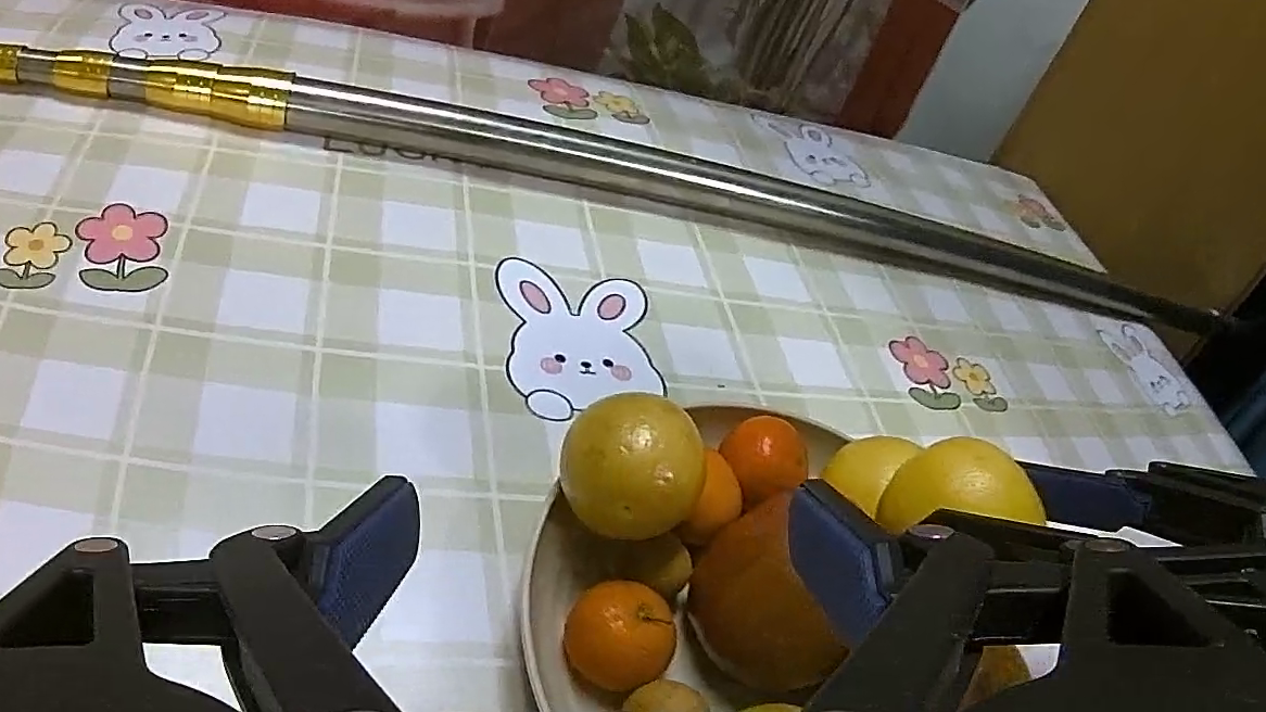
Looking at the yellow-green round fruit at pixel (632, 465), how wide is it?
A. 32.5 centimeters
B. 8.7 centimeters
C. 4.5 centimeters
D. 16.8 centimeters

C.

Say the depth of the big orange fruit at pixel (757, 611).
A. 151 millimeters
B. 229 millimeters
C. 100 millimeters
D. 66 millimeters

B.

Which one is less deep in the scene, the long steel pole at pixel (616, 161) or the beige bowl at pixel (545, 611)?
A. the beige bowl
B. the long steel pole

A.

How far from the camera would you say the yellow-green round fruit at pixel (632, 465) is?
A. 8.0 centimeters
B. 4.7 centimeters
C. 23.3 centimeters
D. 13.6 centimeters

C.

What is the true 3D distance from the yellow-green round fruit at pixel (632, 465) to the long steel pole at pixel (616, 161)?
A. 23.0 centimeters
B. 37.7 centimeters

A.

